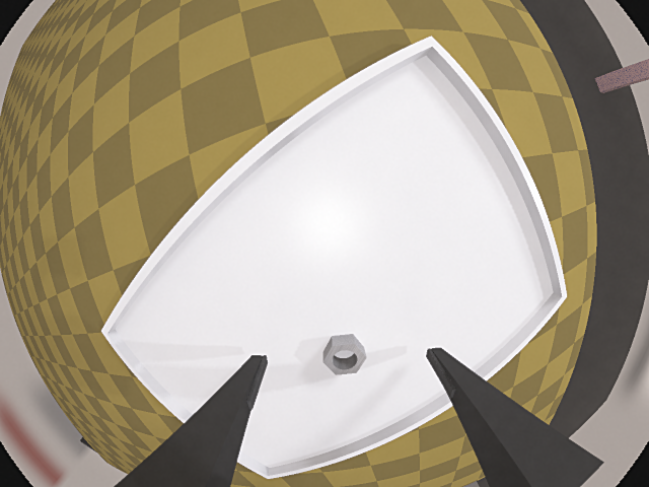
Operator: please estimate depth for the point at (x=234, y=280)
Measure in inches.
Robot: 4.5
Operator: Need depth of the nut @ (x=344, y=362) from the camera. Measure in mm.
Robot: 115
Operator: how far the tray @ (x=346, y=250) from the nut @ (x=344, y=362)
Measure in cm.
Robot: 6.1
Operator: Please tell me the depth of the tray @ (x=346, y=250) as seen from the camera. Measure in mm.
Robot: 110
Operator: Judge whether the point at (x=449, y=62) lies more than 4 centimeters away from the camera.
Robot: Yes
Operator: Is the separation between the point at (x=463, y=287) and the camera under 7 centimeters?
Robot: No
